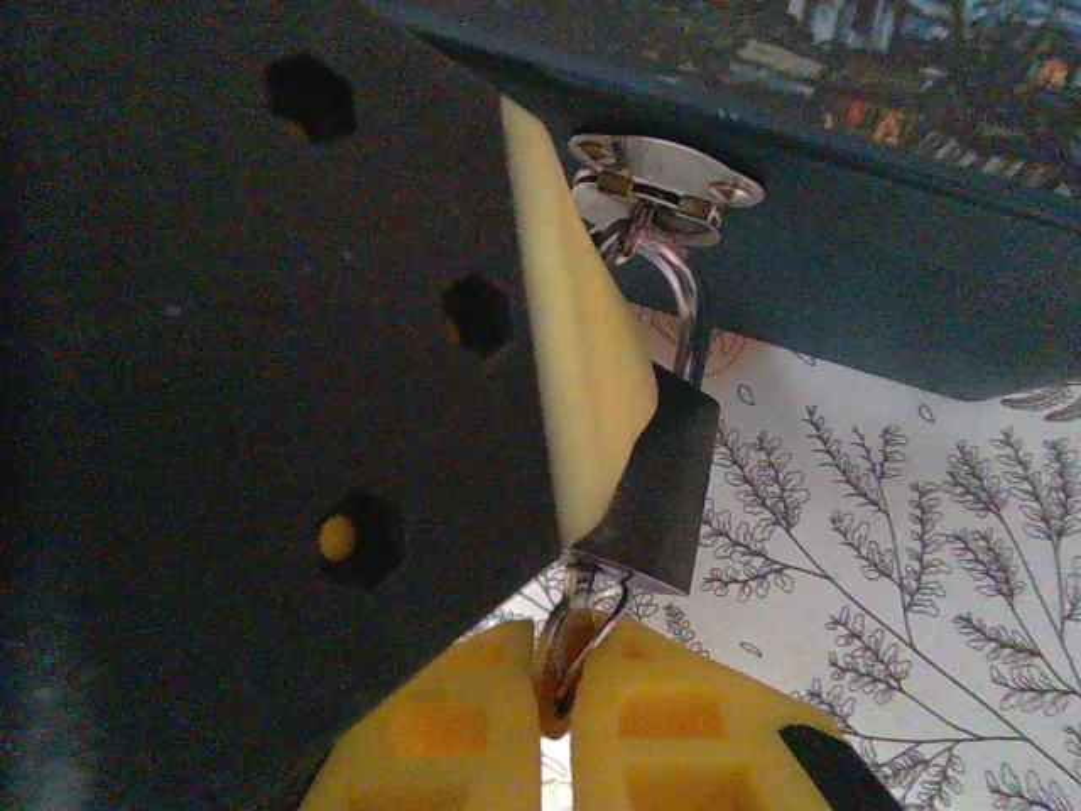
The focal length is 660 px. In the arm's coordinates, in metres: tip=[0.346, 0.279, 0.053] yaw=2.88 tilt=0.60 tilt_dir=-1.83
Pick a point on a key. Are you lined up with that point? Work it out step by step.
Key: pixel (558, 663)
Spot straight below the gripper: (552, 615)
Error right in the image ≈ 0.000 m
Error up in the image ≈ 0.003 m
Image right, in the arm's axes = (cos(yaw), sin(yaw)) = (cos(2.88), sin(2.88)) = (-0.966, 0.259)
Image up, in the arm's axes = (-sin(yaw), cos(yaw)) = (-0.259, -0.966)
Move = error right · image right + error up · image up = 0.000 · (-0.966, 0.259) + 0.003 · (-0.259, -0.966) = (-0.001, -0.003) m
Goal = tip + move = (0.346, 0.279) + (-0.001, -0.003) = (0.345, 0.276) m
Distance to move = √((-0.001)² + (-0.003)²) = 0.003 m
Lined up (within 0.02 m)? 0.003 < 0.02, so yes
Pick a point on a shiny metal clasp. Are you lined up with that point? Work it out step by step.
Shiny metal clasp: pixel (668, 169)
Spot straight below the gripper: (552, 615)
Error right in the image ≈ 0.015 m
Error up in the image ≈ 0.062 m
Image right, in the arm's axes = (cos(yaw), sin(yaw)) = (cos(2.88), sin(2.88)) = (-0.966, 0.259)
Image up, in the arm's axes = (-sin(yaw), cos(yaw)) = (-0.259, -0.966)
Move = error right · image right + error up · image up = 0.015 · (-0.966, 0.259) + 0.062 · (-0.259, -0.966) = (-0.031, -0.056) m
Goal = tip + move = (0.346, 0.279) + (-0.031, -0.056) = (0.315, 0.223) m
Distance to move = √((-0.031)² + (-0.056)²) = 0.064 m
Lined up (within 0.02 m)? 0.064 ≥ 0.02, so no
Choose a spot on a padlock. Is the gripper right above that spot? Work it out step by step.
Padlock: pixel (662, 499)
Spot straight below the gripper: (552, 615)
Error right in the image ≈ 0.015 m
Error up in the image ≈ 0.022 m
Image right, in the arm's axes = (cos(yaw), sin(yaw)) = (cos(2.88), sin(2.88)) = (-0.966, 0.259)
Image up, in the arm's axes = (-sin(yaw), cos(yaw)) = (-0.259, -0.966)
Move = error right · image right + error up · image up = 0.015 · (-0.966, 0.259) + 0.022 · (-0.259, -0.966) = (-0.020, -0.017) m
Goal = tip + move = (0.346, 0.279) + (-0.020, -0.017) = (0.326, 0.262) m
Distance to move = √((-0.020)² + (-0.017)²) = 0.026 m
Lined up (within 0.02 m)? 0.026 ≥ 0.02, so no
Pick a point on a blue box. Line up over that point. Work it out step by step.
Blue box: pixel (879, 254)
Spot straight below the gripper: (552, 615)
Error right in the image ≈ 0.045 m
Error up in the image ≈ 0.055 m
Image right, in the arm's axes = (cos(yaw), sin(yaw)) = (cos(2.88), sin(2.88)) = (-0.966, 0.259)
Image up, in the arm's axes = (-sin(yaw), cos(yaw)) = (-0.259, -0.966)
Move = error right · image right + error up · image up = 0.045 · (-0.966, 0.259) + 0.055 · (-0.259, -0.966) = (-0.058, -0.041) m
Goal = tip + move = (0.346, 0.279) + (-0.058, -0.041) = (0.288, 0.238) m
Distance to move = √((-0.058)² + (-0.041)²) = 0.071 m
Lined up already (within 0.02 m)? 0.071 ≥ 0.02, so no
